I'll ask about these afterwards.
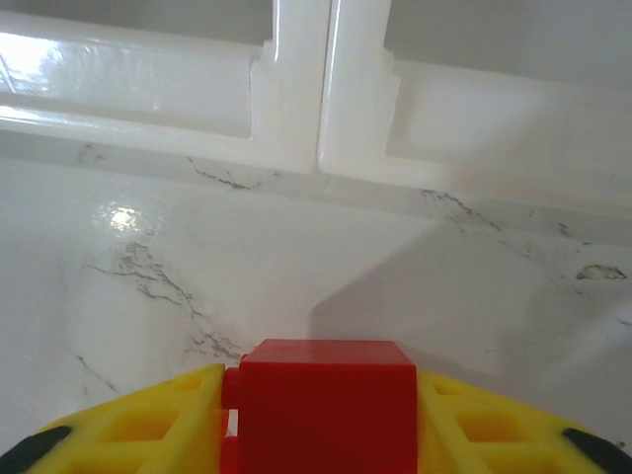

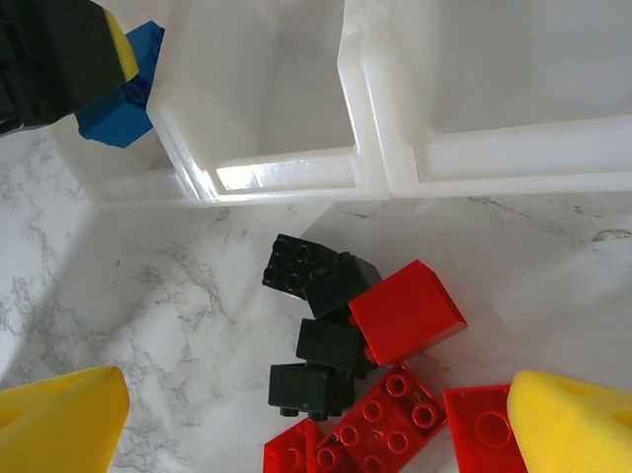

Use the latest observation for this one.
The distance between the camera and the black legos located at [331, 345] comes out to 7.1 inches.
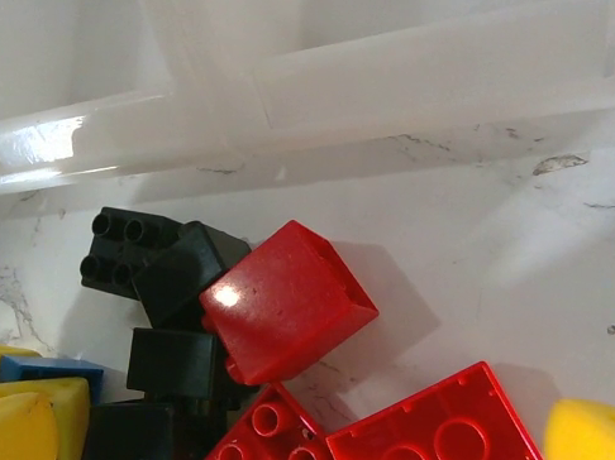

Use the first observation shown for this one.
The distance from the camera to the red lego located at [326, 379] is 3.4 inches.
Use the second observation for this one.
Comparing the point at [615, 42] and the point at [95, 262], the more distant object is the point at [95, 262].
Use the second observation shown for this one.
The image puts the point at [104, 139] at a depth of 9.1 inches.
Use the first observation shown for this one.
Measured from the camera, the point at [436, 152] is 3.4 inches away.
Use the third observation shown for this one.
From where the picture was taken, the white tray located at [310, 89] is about 5.7 inches away.
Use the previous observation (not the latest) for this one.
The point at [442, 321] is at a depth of 6.3 inches.
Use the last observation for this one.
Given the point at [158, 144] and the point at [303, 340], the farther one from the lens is the point at [158, 144].
